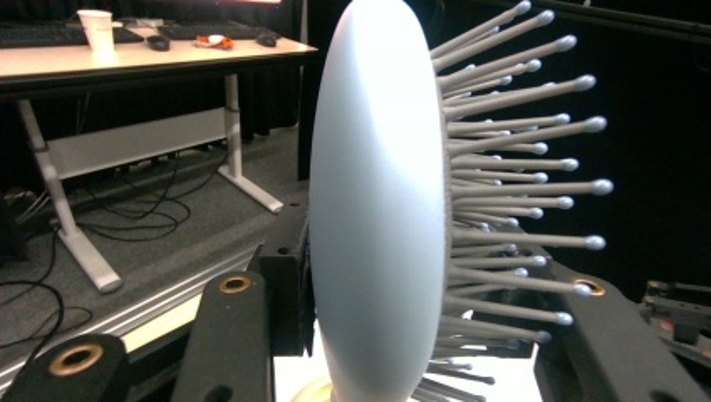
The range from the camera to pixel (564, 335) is 0.07 meters.
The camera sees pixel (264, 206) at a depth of 1.72 meters.
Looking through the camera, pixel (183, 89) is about 1.58 meters away.
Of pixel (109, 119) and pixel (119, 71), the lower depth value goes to pixel (119, 71).
